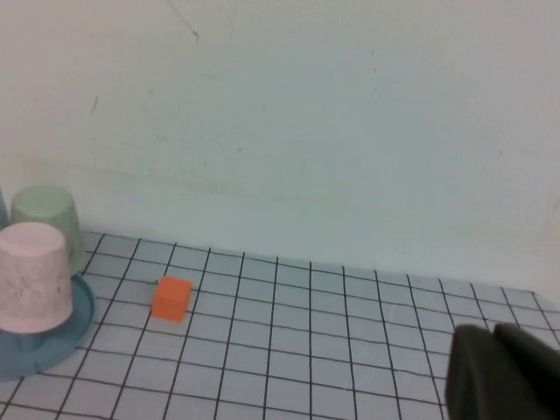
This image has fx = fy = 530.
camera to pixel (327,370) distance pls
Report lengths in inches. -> approximately 24.2 in
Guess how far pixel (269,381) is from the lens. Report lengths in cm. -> approximately 58.5 cm
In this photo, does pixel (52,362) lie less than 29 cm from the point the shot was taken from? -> no
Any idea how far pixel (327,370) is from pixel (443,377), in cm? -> approximately 14.4 cm
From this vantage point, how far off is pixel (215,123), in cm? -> approximately 66.1 cm
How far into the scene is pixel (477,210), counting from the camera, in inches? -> approximately 28.6 in
